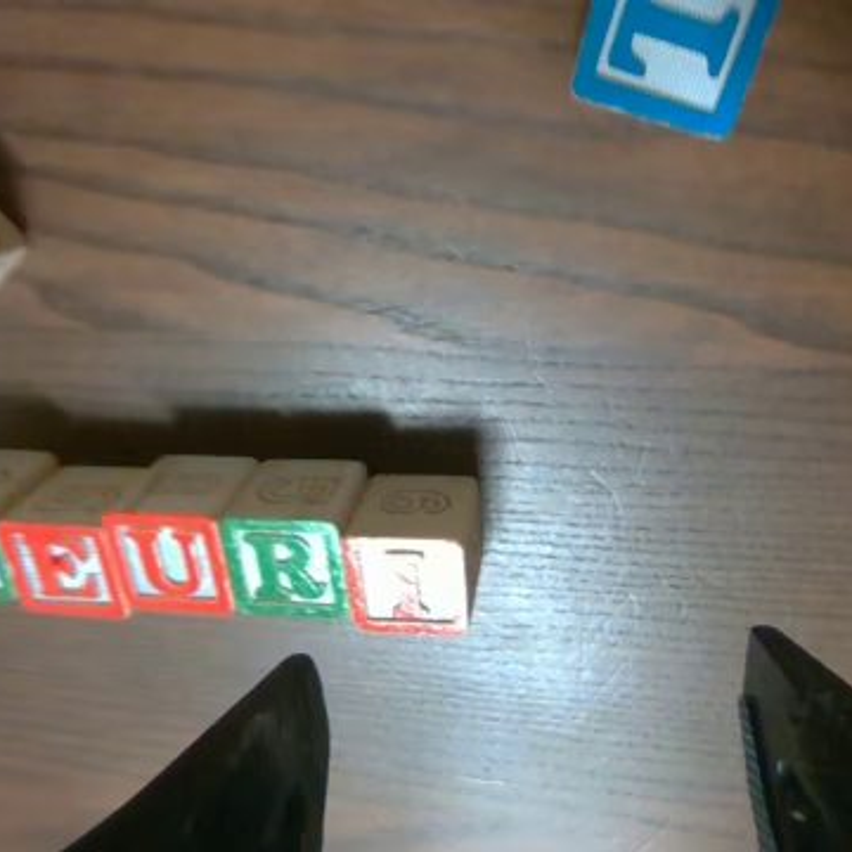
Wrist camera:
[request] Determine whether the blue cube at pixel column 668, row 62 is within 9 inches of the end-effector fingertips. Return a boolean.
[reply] true
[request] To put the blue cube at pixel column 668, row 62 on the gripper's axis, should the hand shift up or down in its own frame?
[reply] up
